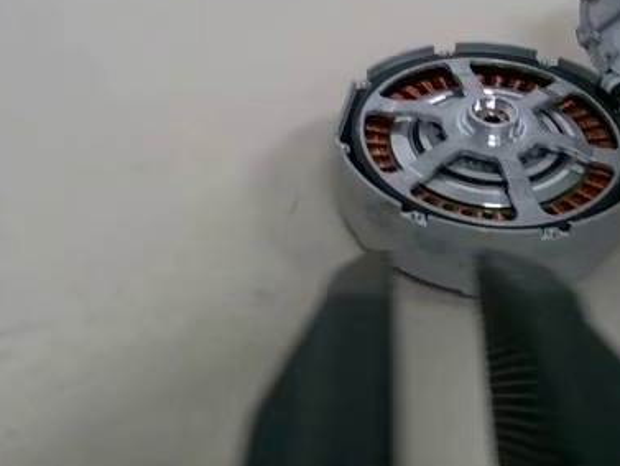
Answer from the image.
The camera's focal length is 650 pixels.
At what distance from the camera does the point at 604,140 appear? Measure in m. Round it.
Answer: Around 0.18 m.
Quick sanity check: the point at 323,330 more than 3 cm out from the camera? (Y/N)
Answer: Y.
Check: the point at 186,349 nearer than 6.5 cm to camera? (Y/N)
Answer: N.
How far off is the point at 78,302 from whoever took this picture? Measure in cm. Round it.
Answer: Around 17 cm.
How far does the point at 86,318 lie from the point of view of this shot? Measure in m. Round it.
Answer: Around 0.17 m.
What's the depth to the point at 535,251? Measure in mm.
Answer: Around 154 mm.
